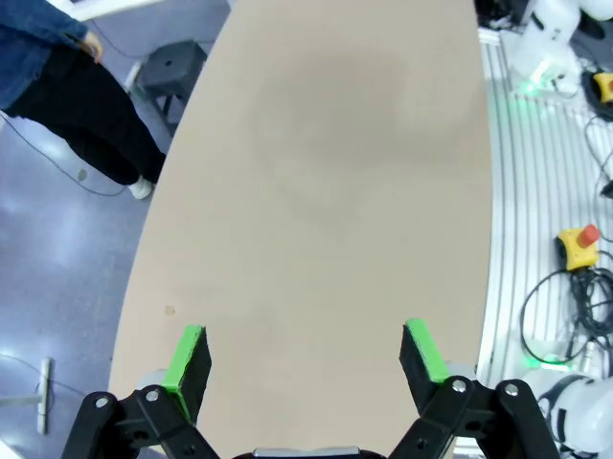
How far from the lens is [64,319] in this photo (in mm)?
1577

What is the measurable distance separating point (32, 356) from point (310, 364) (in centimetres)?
205.0

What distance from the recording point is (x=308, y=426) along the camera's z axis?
0.468m

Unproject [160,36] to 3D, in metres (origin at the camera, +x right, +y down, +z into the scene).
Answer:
(-1.040, -1.435, 2.064)

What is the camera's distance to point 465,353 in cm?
46.2

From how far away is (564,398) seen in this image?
38.3 centimetres

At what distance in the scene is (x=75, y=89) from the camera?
2.796 feet

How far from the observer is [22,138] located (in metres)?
2.050

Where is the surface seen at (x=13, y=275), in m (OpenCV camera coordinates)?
(-1.933, 0.266, 1.715)

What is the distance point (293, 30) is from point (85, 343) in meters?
1.746

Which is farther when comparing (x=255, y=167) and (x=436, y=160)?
(x=255, y=167)

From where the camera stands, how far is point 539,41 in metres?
0.594

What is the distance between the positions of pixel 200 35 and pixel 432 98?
199.9cm

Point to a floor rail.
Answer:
(536, 239)

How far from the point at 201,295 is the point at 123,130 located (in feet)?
3.029

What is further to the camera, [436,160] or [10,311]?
[10,311]

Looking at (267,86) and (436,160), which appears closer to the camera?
(436,160)

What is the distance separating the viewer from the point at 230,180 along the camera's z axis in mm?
598
